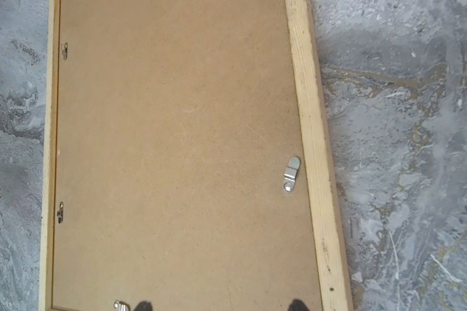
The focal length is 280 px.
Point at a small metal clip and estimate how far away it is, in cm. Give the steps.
Location: (294, 163)
Opposite edges: (285, 191), (295, 157)
Size in pixels = √((295 - 285)² + (191 - 157)²) = 35 px
Actual size ≈ 2.4 cm
Depth = focal length × actual size / size in pixels = 280 × 2.4 / 35 = 19.2 cm
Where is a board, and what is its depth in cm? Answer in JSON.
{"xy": [186, 96], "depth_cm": 25.1}
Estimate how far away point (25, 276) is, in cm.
37.9
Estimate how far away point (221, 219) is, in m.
0.223
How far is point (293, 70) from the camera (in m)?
0.197
